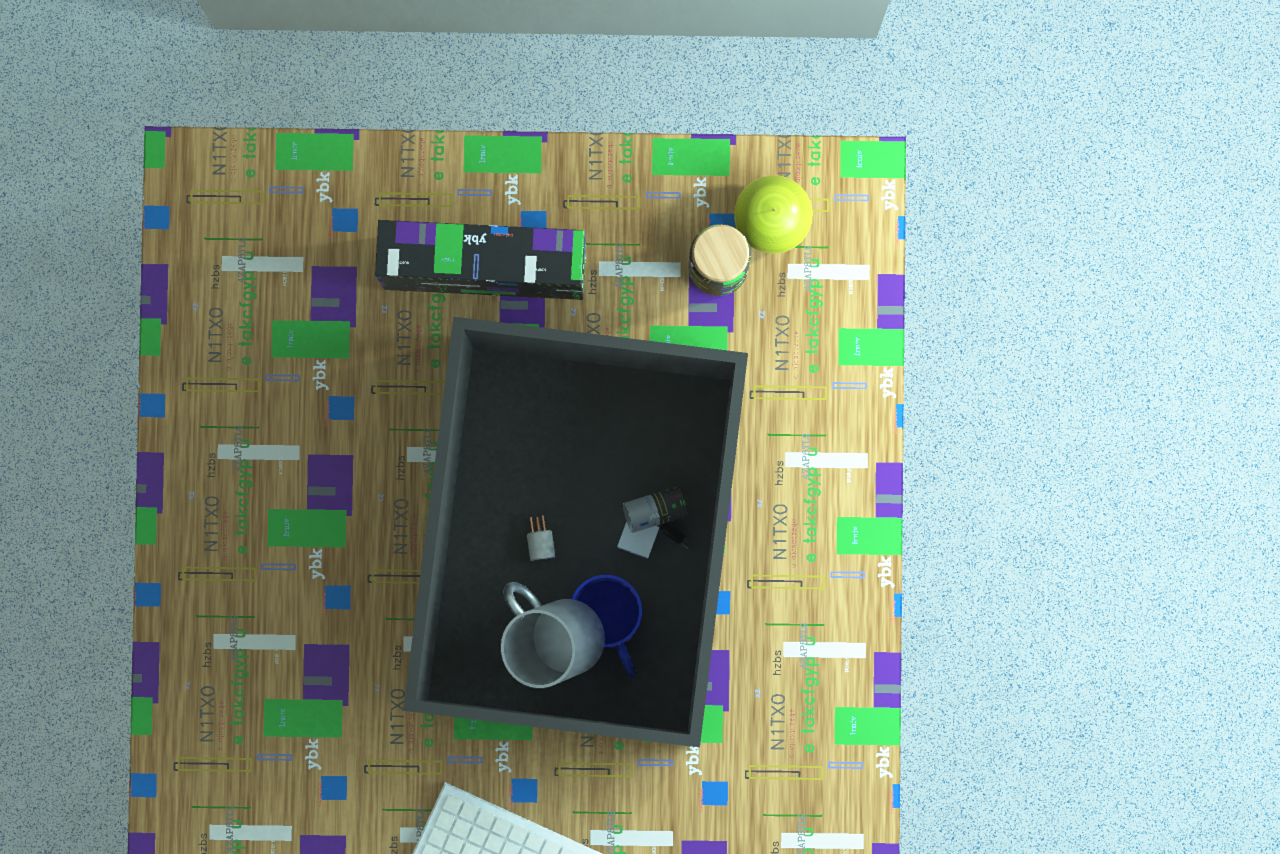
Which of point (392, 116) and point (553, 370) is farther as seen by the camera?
point (392, 116)

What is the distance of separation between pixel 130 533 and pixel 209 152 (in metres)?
0.84

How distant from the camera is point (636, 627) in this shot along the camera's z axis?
12.892 ft

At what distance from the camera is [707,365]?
3.90m

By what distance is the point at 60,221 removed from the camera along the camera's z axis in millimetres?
4793

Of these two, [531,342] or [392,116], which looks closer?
[531,342]

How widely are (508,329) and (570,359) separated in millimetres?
213

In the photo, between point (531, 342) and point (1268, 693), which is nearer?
point (531, 342)

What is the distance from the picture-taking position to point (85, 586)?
4.76m

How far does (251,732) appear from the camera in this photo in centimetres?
402.7

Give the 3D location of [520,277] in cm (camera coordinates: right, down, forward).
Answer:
(-12.3, -15.4, 391.5)

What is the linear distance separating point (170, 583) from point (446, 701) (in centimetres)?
32.0

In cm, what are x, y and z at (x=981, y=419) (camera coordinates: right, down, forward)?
(42.9, -0.9, 477.5)

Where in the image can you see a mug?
(549, 639)

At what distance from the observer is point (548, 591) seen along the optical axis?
4.03 metres

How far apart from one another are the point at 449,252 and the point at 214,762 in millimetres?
603

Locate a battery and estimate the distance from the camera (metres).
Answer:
(655,509), 3.977 metres

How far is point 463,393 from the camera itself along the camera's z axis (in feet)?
13.06

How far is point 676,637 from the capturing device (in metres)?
4.03
